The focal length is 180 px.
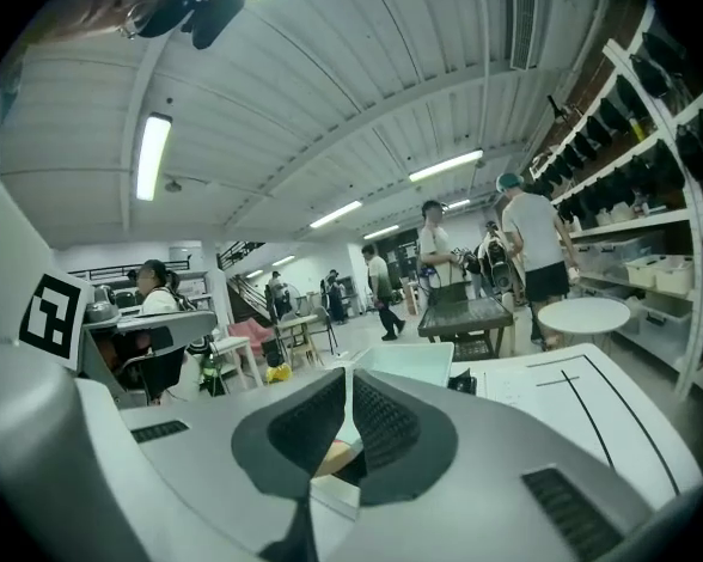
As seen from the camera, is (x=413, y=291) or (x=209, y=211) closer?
(x=209, y=211)

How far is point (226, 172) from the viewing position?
2.05 m

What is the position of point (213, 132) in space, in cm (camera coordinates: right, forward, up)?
(-152.3, 133.3, 164.6)

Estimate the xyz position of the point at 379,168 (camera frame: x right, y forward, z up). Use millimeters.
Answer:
(537, 3044, 2127)

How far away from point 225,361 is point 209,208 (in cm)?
308.5

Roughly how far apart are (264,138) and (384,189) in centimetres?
286.2

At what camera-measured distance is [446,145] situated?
253.5cm

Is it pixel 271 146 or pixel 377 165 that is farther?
pixel 377 165

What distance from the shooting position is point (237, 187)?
241.2cm

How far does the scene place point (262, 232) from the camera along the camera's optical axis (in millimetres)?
4283

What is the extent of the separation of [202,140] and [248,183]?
1.11m

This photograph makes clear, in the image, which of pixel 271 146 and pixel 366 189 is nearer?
pixel 271 146

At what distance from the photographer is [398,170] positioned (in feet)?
10.62

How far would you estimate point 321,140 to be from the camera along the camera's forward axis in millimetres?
2003

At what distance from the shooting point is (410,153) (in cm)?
270.8

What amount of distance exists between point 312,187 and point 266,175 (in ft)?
3.17

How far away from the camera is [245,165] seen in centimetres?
206.7

